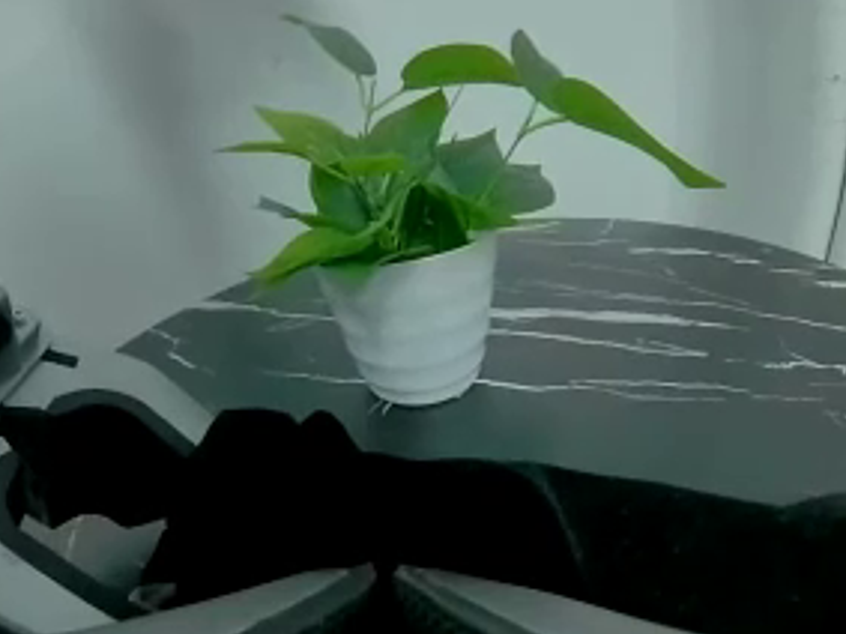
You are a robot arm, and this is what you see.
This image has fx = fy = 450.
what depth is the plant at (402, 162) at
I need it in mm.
About 184 millimeters.

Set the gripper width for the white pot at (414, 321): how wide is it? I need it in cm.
About 7.9 centimeters.

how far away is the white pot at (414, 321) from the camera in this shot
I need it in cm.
About 22.6 centimeters.

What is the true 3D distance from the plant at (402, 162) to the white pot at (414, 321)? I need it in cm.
About 7.8 centimeters.

